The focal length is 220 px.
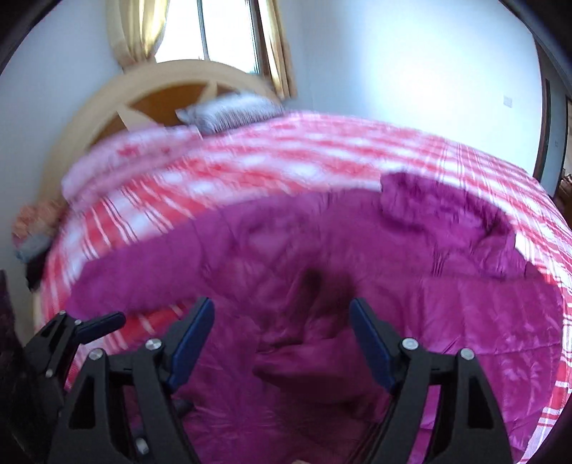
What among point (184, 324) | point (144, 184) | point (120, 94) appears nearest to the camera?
point (184, 324)

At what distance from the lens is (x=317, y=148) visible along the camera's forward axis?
60.1cm

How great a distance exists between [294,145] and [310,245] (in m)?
0.532

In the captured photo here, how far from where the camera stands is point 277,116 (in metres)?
1.210

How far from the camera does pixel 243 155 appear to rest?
611mm

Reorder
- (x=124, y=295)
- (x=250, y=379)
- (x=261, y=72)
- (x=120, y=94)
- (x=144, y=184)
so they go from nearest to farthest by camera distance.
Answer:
(x=250, y=379) < (x=124, y=295) < (x=144, y=184) < (x=120, y=94) < (x=261, y=72)

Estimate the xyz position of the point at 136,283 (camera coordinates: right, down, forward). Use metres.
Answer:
(-0.181, 0.051, 0.231)

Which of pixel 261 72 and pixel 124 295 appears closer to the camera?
pixel 124 295

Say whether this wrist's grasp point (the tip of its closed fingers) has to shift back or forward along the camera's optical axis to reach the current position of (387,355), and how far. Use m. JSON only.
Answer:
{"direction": "back", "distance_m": 0.065}

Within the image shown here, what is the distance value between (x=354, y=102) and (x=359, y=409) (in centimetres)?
233.2

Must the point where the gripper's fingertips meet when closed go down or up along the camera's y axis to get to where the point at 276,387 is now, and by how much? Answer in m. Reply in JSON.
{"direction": "down", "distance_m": 0.066}

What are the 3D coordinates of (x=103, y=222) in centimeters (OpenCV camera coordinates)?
(-42.2, -5.1, 39.9)

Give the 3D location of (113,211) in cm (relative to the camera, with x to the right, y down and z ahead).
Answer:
(-42.0, -8.0, 43.2)

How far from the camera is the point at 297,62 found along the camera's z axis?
164.9 cm

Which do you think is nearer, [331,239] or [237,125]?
[331,239]

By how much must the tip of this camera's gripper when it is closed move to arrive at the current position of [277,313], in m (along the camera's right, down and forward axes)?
(-0.003, 0.020, 0.043)

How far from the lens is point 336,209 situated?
10.75 inches

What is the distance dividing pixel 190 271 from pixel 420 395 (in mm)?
250

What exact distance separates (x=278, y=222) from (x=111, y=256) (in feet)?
0.831

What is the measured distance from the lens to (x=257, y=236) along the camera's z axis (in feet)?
0.815

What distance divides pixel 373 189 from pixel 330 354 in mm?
265

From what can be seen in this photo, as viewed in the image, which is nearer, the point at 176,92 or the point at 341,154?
the point at 341,154

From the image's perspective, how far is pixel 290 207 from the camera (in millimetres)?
278

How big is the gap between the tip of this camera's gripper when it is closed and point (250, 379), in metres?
0.068

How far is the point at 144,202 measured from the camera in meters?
0.443

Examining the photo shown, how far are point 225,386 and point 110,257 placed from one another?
260mm

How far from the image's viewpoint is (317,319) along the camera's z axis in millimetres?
165
